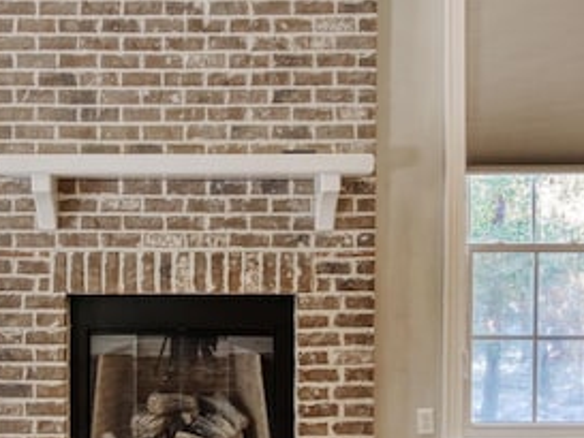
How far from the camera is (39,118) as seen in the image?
3376 mm

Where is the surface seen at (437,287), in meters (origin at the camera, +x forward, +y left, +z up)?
(3.64, -0.65, -0.31)

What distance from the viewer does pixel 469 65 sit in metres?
3.69

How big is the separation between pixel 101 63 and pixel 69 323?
116 cm

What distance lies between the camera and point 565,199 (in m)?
3.78

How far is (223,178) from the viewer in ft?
11.2

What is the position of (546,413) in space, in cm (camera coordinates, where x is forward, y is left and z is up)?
(371, -116, -90)

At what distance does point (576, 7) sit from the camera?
3.76m

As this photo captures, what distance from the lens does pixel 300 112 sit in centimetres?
349

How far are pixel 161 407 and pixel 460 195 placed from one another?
1652mm

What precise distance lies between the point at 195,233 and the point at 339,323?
0.74 m

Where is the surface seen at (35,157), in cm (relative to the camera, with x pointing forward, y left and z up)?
(313, 105, 25)

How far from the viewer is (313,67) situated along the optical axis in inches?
138

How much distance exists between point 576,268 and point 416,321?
79 cm

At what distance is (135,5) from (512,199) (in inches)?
75.1

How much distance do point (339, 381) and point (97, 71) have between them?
5.65 feet

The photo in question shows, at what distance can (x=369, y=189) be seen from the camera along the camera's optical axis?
11.6 feet

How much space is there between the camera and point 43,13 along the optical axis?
3.40 m
